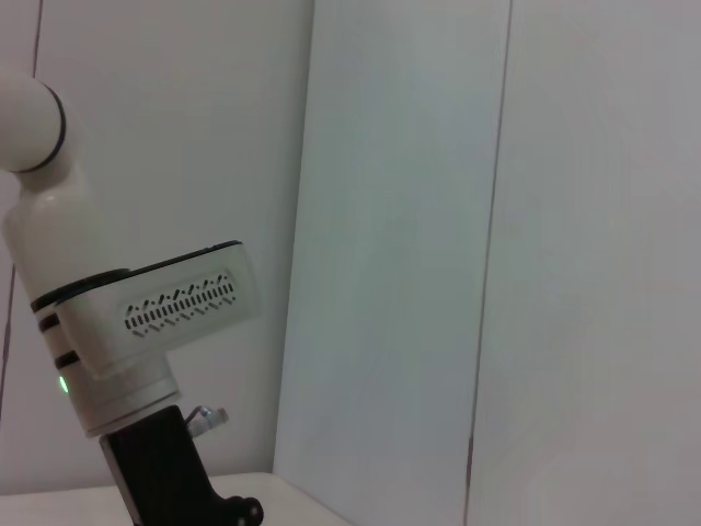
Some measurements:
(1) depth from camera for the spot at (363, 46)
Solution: 84.7 centimetres
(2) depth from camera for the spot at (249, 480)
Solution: 93.6 centimetres
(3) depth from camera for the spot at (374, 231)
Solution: 80.3 centimetres
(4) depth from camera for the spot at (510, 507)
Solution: 59.5 centimetres
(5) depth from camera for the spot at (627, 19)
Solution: 52.9 centimetres
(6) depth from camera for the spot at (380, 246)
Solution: 79.0 centimetres
